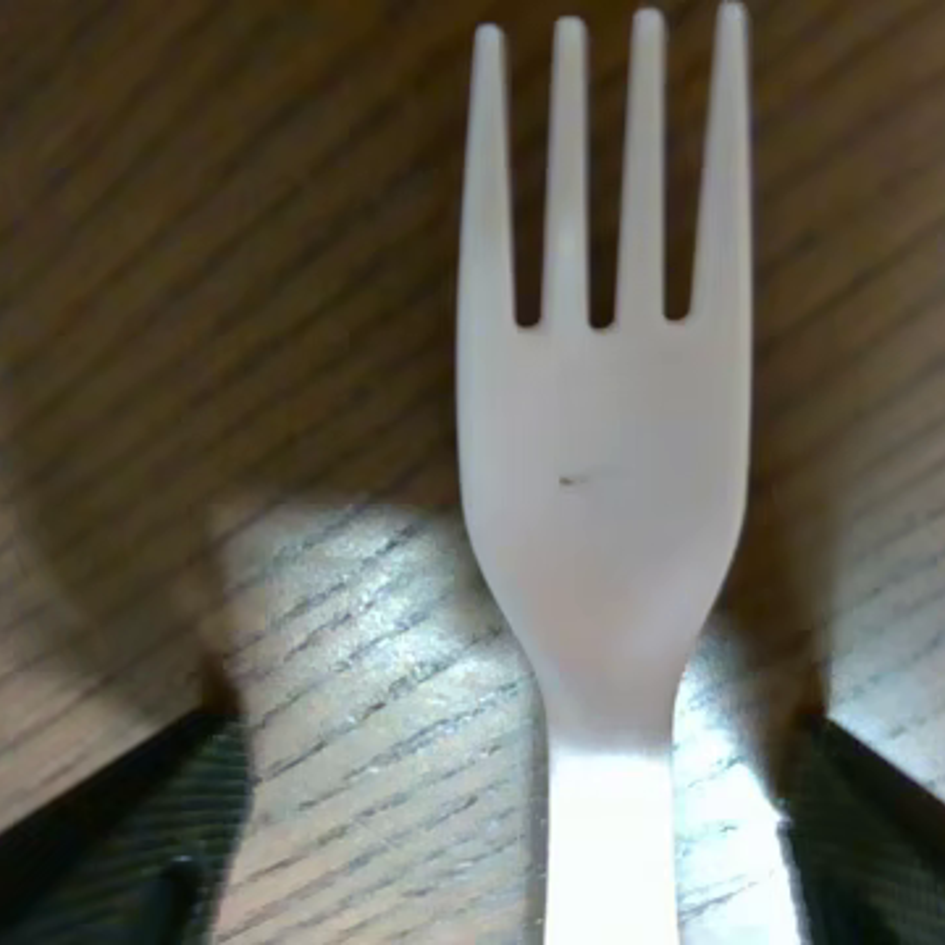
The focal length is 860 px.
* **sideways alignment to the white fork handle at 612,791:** Right 0.011 metres.
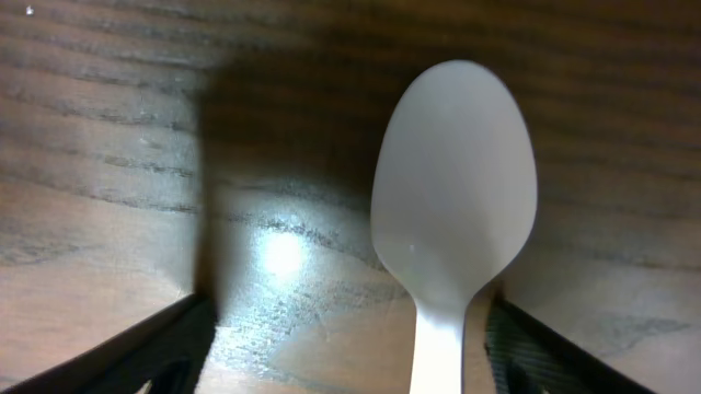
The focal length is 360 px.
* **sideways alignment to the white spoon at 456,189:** Right 0.023 metres.
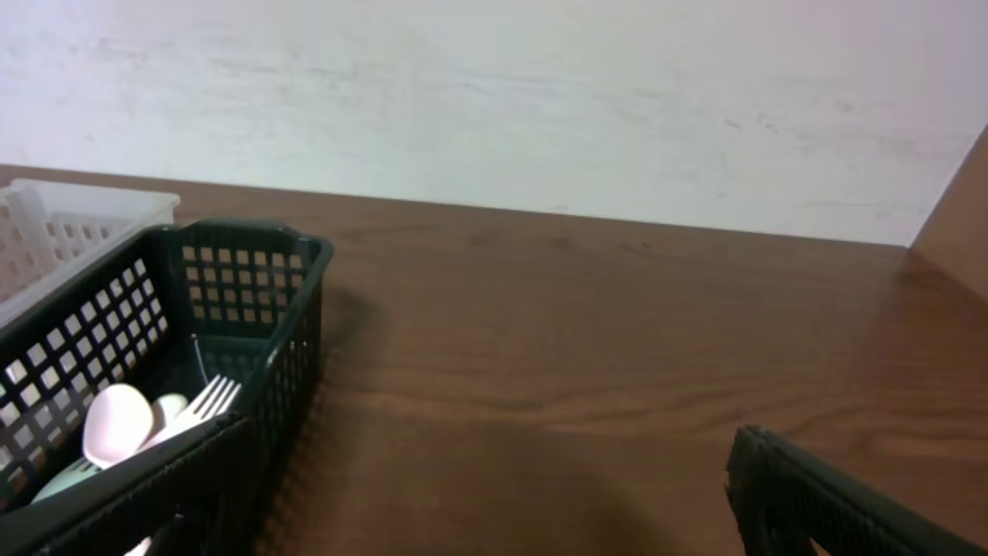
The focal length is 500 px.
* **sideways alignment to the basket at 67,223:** Left 0.307 metres.
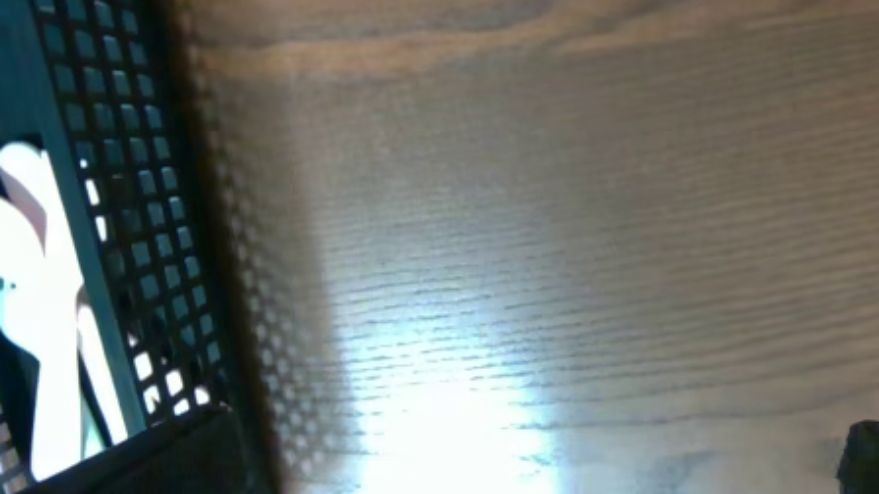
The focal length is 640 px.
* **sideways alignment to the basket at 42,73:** Left 0.143 metres.
